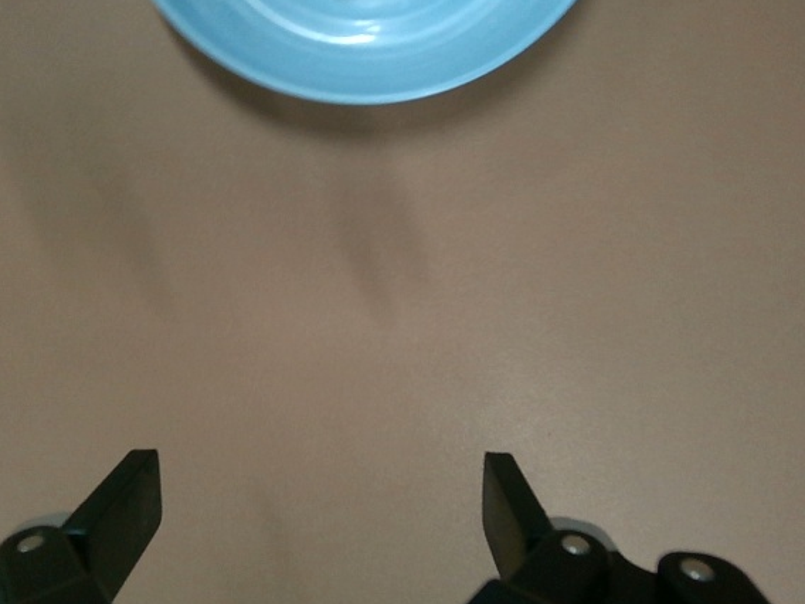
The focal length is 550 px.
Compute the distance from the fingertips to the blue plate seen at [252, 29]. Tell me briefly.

17.1 centimetres away.

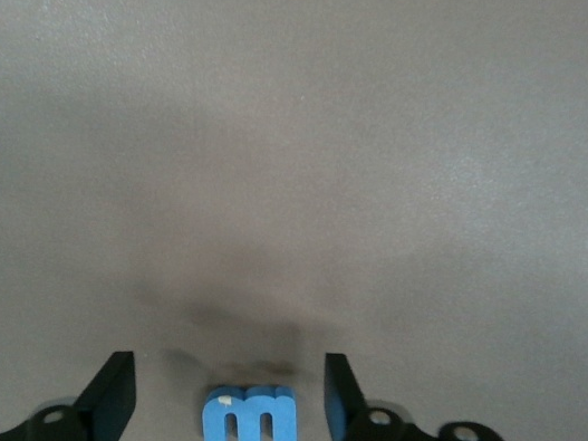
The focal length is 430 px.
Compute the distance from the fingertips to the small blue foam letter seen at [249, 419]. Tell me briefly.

1.4 centimetres away.

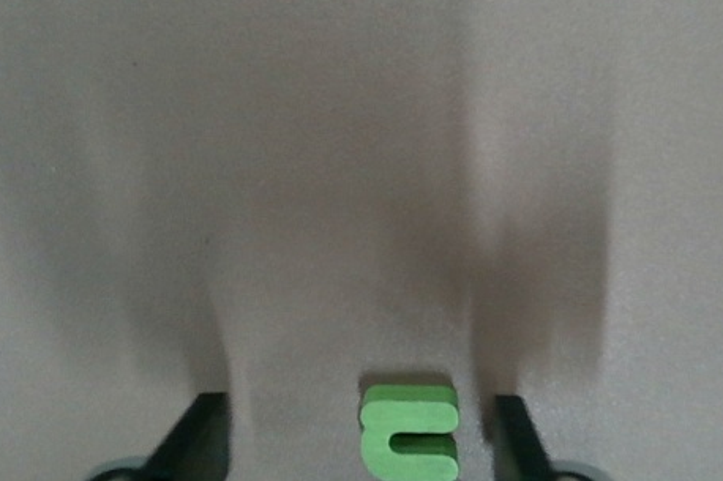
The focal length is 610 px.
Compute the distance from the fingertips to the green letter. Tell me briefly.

2.0 centimetres away.

